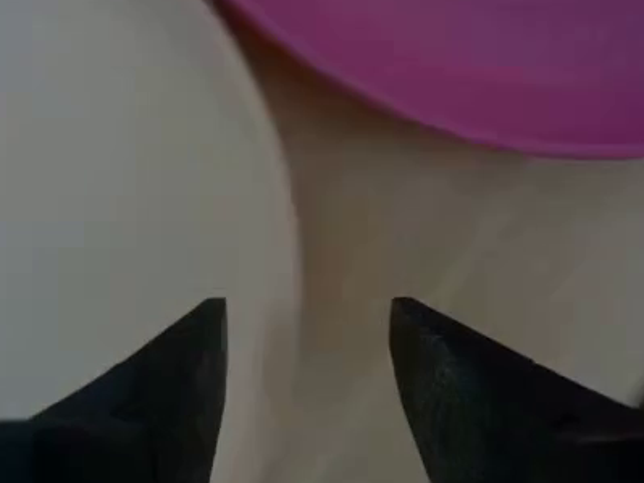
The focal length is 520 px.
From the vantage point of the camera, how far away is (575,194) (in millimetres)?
143

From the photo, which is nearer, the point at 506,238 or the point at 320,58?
the point at 320,58

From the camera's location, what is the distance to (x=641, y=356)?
0.15 meters

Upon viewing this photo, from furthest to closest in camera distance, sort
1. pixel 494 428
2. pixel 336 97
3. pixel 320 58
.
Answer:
pixel 336 97
pixel 320 58
pixel 494 428

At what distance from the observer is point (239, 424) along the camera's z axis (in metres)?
0.13

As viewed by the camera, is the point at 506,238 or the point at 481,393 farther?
the point at 506,238

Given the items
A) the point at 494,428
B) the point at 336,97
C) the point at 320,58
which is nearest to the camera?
the point at 494,428

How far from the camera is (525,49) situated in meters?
0.13

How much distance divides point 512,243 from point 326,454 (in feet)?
0.24

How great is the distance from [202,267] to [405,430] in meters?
0.07

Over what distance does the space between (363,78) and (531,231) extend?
65mm

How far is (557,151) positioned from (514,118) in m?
0.01

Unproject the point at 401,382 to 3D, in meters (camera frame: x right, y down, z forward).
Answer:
(0.015, 0.026, 0.100)

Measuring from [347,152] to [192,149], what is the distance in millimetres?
37

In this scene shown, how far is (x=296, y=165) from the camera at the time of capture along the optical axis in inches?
4.95

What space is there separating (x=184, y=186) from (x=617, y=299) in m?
0.12

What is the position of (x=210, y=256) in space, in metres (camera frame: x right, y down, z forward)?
(-0.027, 0.003, 0.124)

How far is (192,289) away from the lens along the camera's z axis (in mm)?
124

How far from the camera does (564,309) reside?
0.15 m

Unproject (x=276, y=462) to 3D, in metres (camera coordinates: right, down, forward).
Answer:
(-0.012, 0.058, 0.138)

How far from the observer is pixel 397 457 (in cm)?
14.5

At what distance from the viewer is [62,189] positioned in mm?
115

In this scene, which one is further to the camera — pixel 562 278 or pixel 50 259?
pixel 562 278
